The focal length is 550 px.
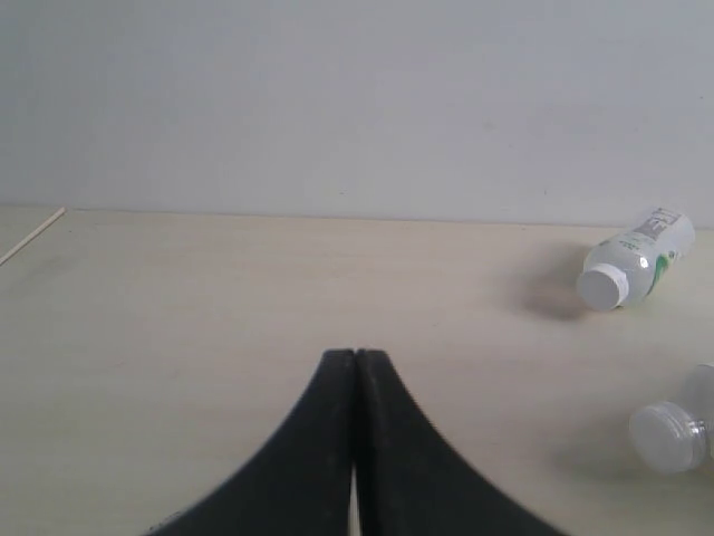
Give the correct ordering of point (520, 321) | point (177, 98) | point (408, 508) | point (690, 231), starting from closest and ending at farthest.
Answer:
point (408, 508) → point (520, 321) → point (690, 231) → point (177, 98)

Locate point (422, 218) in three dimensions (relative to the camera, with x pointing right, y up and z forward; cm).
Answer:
(8.6, 3.2, 70.7)

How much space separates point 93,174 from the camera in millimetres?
690

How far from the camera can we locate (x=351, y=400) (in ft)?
0.314

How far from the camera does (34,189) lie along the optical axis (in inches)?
27.65

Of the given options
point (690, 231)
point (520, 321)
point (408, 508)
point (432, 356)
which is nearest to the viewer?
point (408, 508)

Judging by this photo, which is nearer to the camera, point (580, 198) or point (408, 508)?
point (408, 508)

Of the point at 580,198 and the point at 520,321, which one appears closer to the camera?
the point at 520,321

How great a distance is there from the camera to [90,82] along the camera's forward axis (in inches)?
24.85

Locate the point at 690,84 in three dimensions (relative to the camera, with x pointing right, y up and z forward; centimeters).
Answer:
(37.2, 17.6, 61.6)

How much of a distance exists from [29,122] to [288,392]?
1.590 ft

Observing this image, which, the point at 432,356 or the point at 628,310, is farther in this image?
the point at 628,310

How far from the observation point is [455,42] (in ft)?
1.965

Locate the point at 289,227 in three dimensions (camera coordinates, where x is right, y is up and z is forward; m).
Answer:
(-0.082, 0.020, 0.681)

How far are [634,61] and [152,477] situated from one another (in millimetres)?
609

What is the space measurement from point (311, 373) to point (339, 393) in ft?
1.162

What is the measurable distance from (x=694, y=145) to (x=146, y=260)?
2.101 feet

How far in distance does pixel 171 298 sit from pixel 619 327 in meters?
0.418

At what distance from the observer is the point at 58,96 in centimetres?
64.1

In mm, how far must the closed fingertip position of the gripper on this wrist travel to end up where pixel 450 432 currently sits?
292

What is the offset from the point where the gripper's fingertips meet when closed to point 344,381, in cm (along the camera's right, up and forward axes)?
(-0.4, 0.7, -2.1)

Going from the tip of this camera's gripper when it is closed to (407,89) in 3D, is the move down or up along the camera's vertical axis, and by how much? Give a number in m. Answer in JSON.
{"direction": "up", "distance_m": 0.206}

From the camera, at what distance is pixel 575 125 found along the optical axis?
0.641 m

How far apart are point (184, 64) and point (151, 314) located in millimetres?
287

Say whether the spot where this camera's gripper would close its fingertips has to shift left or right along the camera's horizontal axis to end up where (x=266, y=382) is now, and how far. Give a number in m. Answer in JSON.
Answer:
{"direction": "left", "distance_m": 0.071}

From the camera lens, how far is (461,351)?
1.529ft

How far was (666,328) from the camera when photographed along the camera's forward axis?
1.648 ft
